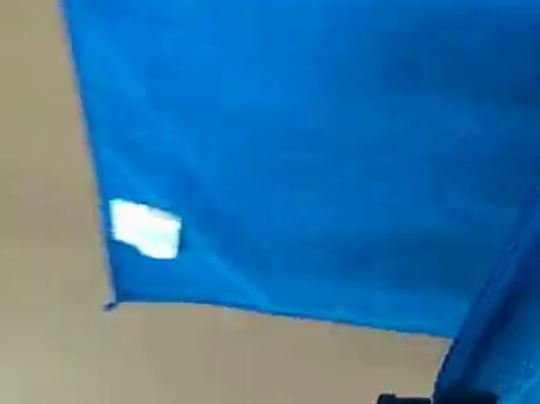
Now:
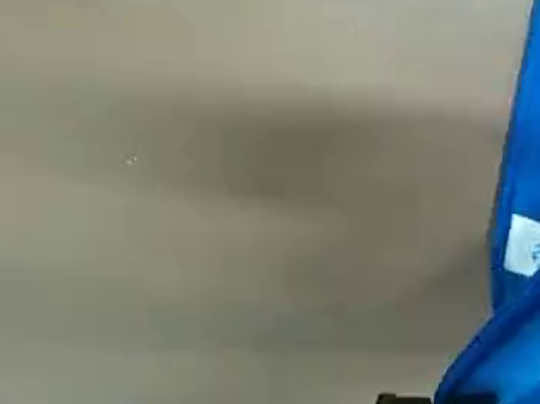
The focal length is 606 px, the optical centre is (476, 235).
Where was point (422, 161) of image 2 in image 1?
[36, 162]
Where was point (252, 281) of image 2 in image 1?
out of view
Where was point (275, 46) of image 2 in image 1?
out of view
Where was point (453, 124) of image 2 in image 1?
[47, 135]
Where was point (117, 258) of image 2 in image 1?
out of view
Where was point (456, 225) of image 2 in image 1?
[78, 207]
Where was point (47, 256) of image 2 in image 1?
out of view
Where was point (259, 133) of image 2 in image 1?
out of view
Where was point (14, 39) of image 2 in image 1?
out of view
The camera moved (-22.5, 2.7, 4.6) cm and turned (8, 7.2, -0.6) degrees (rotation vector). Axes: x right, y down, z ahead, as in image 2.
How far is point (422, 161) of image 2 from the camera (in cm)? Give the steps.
Match in image 1: (36, 162)
Lens distortion: small
With the camera's turn undone = (36, 162) rotated by (-8, -7.2, 0.6) degrees = (-88, 238)
Disparity in x = -88 - 422 = -510 px
Pixels from centre = -88 - 476 = -564 px
Depth = (focal length * move right - pixels from centre * move ahead) / disparity = (606 * (-22.5) - (-564) * 4.6) / (-510) = (-13635 - (-2594.4)) / (-510) = -11040.6 / (-510) = 21.6 cm
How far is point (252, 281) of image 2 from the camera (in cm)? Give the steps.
Match in image 1: out of view, so can't triangulate
Depth ≈ 22.5 cm
